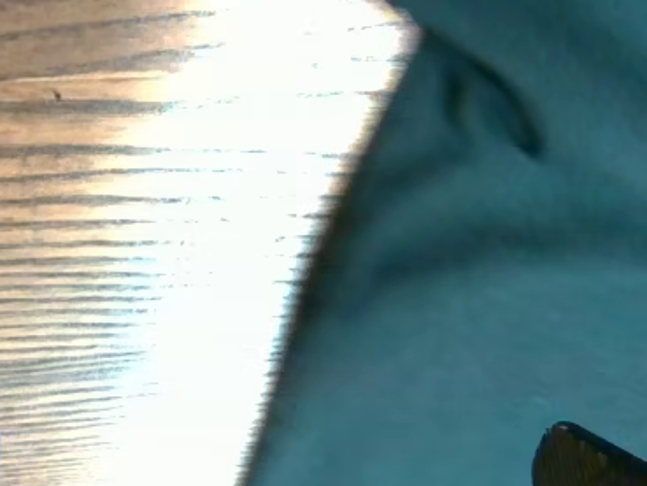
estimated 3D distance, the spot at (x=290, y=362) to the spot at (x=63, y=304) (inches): 2.5
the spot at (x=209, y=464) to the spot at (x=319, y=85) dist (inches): 4.8
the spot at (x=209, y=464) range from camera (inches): 7.0
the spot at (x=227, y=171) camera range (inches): 5.1
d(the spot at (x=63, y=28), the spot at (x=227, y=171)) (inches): 1.8
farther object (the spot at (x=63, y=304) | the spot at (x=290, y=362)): spot at (x=290, y=362)
